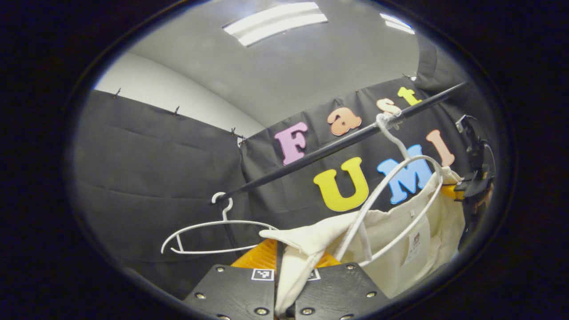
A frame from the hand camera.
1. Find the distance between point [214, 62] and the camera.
Roughly 48.6in
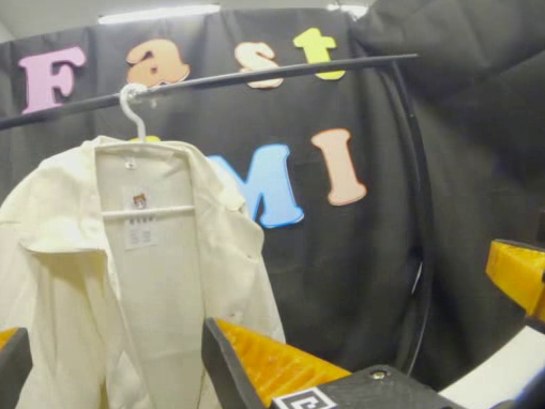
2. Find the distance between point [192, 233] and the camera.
Roughly 19.9in
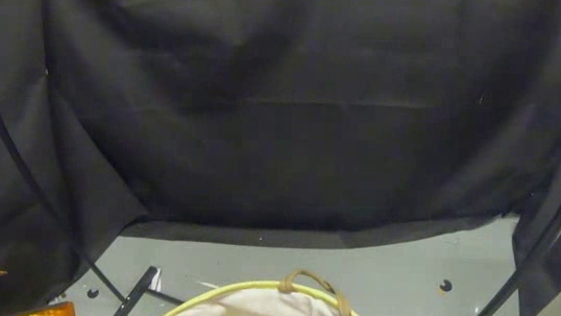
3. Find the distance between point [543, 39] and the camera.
Roughly 24.8in
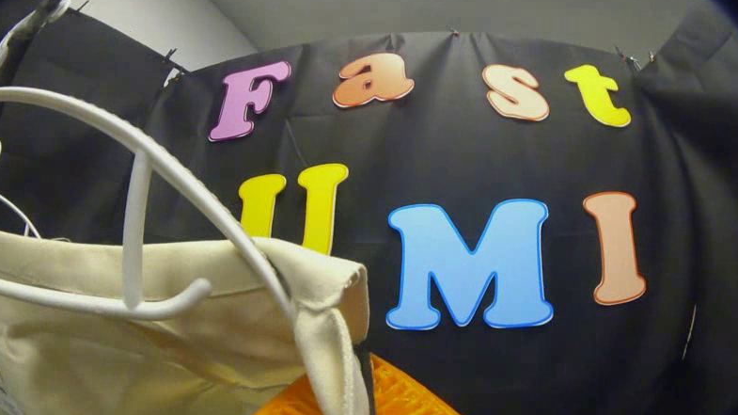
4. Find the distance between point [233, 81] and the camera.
Roughly 35.8in
